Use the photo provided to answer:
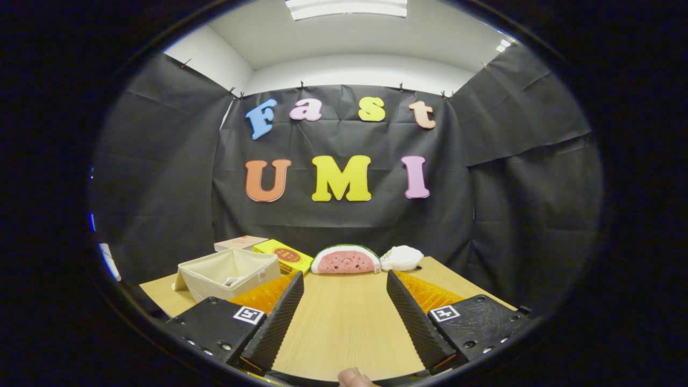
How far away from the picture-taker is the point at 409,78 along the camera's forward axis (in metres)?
1.12

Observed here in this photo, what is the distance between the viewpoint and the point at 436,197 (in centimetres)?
101.6

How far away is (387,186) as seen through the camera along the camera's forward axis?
3.404 feet

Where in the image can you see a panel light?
(346, 7)

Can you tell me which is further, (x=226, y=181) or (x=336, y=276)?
(x=226, y=181)

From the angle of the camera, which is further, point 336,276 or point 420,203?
point 420,203

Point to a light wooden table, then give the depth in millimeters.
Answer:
(344, 317), 358 millimeters

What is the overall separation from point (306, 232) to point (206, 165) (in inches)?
37.57

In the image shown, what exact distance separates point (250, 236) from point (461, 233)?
4.358 feet

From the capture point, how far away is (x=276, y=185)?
1042 millimetres

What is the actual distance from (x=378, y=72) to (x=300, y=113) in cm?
84.1

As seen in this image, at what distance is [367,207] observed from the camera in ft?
3.38

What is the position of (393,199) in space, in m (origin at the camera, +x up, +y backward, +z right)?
(-0.020, -1.025, 0.269)

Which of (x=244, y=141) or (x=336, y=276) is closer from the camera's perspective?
(x=336, y=276)

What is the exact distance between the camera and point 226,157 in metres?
1.01

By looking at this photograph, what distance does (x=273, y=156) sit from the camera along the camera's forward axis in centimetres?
106.6

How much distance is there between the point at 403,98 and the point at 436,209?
1.00 metres

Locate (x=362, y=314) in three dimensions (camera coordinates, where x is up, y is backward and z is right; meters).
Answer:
(-0.380, -0.377, 0.036)

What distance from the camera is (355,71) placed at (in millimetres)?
1134
